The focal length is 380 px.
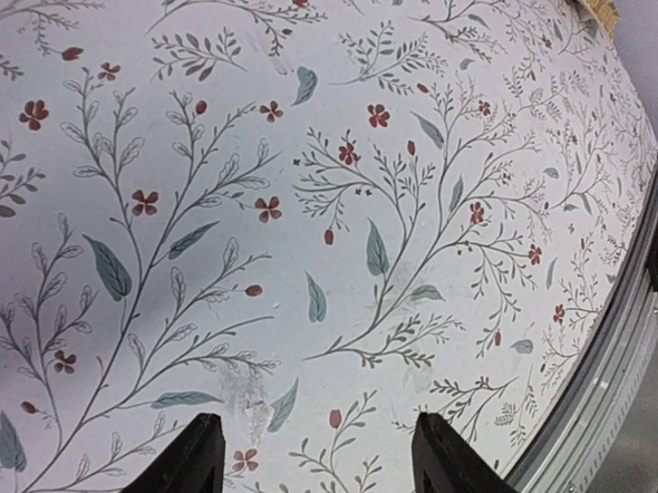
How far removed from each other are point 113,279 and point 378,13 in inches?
9.48

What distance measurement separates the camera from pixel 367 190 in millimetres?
216

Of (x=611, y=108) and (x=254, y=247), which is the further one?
(x=611, y=108)

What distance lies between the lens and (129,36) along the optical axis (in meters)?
0.17

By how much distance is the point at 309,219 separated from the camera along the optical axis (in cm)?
20.0

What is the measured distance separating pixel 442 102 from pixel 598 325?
278 millimetres

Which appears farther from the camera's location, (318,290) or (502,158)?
(502,158)

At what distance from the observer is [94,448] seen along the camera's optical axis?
0.472ft

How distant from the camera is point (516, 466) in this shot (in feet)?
0.90

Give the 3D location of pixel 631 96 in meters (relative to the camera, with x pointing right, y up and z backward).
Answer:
(0.484, 0.235, -0.440)

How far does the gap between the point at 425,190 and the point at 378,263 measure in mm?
59

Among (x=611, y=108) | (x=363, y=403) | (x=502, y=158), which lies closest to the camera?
(x=363, y=403)

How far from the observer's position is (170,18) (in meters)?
0.18

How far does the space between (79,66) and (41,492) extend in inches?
8.85

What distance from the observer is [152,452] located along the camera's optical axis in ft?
0.51

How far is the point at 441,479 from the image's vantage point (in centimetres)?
7.6

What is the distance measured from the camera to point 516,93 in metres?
0.29

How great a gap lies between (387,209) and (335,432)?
13.2 centimetres

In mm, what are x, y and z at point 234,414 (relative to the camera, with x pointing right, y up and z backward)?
(-47, -85, -175)

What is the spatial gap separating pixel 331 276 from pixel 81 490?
17.9cm

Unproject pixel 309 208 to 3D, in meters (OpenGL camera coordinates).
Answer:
(-0.010, 0.020, -0.201)

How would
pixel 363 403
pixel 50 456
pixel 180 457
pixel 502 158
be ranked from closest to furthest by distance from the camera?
pixel 180 457
pixel 50 456
pixel 363 403
pixel 502 158

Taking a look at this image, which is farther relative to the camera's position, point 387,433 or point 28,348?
point 387,433
